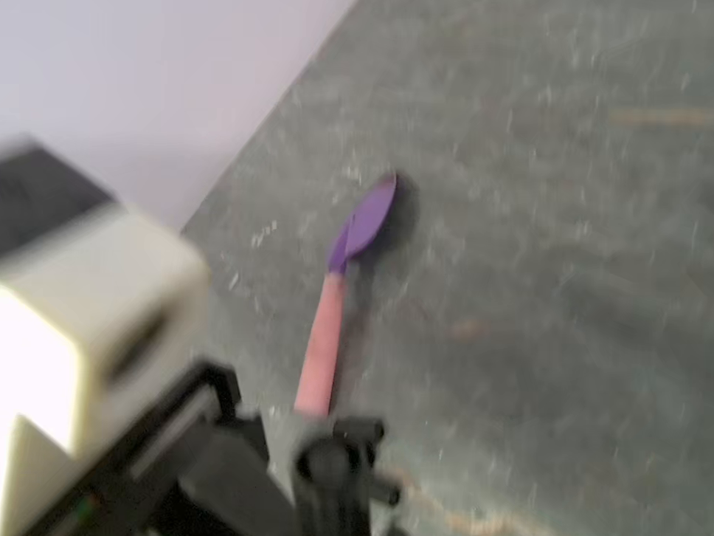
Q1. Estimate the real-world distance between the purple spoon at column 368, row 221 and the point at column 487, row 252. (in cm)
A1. 9.9 centimetres

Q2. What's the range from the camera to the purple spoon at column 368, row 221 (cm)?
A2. 40.1 centimetres

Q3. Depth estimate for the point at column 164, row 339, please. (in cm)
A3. 8.7 centimetres

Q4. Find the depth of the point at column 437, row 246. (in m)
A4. 0.377 metres

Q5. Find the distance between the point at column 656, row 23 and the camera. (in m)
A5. 0.360 metres

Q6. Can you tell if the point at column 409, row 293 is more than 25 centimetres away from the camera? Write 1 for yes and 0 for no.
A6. 1

